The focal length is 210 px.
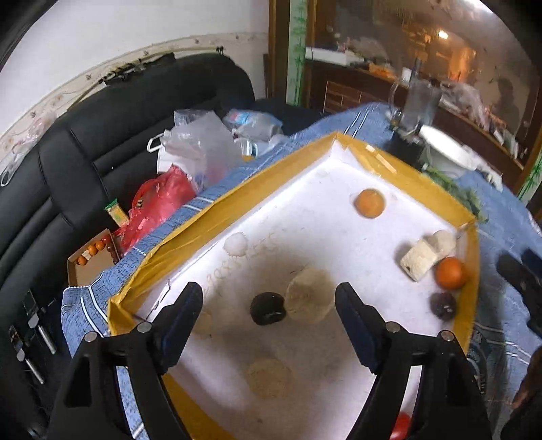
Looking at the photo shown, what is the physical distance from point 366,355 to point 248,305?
10.0cm

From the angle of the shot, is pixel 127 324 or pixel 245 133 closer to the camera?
pixel 127 324

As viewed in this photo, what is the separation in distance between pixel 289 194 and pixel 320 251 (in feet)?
0.246

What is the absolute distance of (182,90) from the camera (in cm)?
67.7

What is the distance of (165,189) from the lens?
47.7cm

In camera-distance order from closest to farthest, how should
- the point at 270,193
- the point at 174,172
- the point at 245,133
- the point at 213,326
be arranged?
the point at 213,326 < the point at 270,193 < the point at 174,172 < the point at 245,133

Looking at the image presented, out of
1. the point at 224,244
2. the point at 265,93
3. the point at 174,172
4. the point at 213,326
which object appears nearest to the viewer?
the point at 213,326

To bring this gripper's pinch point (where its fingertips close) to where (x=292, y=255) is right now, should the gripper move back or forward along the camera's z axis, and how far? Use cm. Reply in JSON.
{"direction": "forward", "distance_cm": 4.9}

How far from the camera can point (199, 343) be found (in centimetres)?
12.9

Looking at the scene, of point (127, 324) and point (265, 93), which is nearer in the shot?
point (127, 324)

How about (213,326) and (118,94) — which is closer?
(213,326)

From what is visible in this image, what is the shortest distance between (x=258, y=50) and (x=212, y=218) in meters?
1.450

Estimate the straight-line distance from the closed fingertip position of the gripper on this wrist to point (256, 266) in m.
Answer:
0.042

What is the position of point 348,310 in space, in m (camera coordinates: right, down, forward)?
(0.038, 0.039, 0.090)

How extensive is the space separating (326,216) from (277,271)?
8.1cm

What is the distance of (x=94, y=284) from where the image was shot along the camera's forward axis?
15.2 cm

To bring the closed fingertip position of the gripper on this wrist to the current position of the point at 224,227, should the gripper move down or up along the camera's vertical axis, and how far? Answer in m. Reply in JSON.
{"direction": "up", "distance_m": 0.036}

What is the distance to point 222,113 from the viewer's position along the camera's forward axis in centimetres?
82.7

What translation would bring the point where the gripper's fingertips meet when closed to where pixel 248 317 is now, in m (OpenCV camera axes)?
(-0.015, 0.030, 0.014)

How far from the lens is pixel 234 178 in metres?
0.241

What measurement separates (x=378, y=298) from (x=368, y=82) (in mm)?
932

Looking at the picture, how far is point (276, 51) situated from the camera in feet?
2.899

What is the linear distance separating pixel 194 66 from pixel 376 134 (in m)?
0.815

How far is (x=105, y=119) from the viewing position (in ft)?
1.609

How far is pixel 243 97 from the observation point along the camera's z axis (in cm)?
91.9

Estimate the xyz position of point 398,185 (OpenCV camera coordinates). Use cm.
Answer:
(17.0, -5.8, 23.4)

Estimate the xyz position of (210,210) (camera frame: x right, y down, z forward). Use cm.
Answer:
(-4.4, -1.4, 15.3)
